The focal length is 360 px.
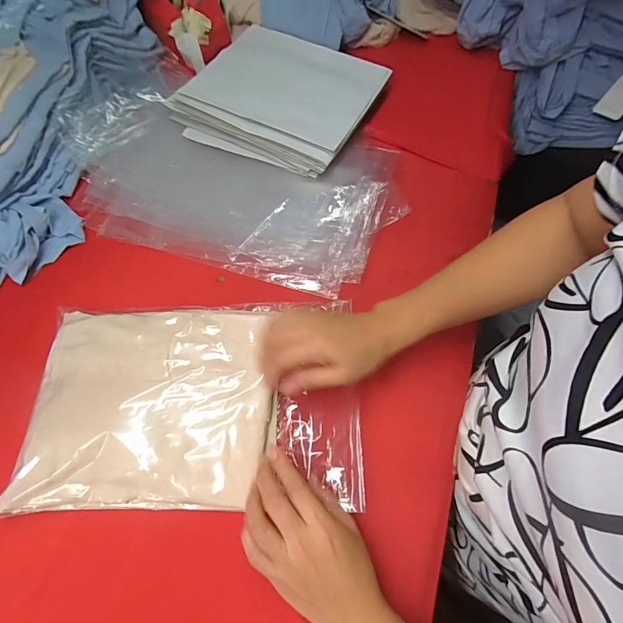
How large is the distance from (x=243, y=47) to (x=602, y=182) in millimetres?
583

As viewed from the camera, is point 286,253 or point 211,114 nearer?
point 286,253

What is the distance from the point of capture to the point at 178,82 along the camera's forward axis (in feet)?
2.042

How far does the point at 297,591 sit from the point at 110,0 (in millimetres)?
798

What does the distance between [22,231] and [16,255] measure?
31 millimetres

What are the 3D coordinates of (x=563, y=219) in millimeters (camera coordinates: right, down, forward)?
(215, -78, 311)

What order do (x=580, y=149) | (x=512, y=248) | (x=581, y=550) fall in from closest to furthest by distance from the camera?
(x=581, y=550) → (x=512, y=248) → (x=580, y=149)

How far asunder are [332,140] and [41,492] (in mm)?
522

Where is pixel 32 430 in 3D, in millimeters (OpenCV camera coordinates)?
(-275, 118, 347)

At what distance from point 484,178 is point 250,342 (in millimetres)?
400

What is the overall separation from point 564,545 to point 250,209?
1.478ft

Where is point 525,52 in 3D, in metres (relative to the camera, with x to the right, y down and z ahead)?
(0.336, -0.408, 0.581)

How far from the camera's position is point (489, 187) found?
1.674ft

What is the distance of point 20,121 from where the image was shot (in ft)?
1.499

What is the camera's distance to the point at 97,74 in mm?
550

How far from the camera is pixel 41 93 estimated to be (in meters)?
0.474

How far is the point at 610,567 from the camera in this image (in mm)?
159

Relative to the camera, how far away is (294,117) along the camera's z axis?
0.513m

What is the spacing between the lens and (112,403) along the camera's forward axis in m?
0.351

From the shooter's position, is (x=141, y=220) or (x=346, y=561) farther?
(x=141, y=220)

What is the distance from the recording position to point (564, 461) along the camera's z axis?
0.191 meters

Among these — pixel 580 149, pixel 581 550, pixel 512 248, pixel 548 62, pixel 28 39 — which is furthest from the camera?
pixel 580 149

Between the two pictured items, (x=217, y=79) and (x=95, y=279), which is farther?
(x=217, y=79)
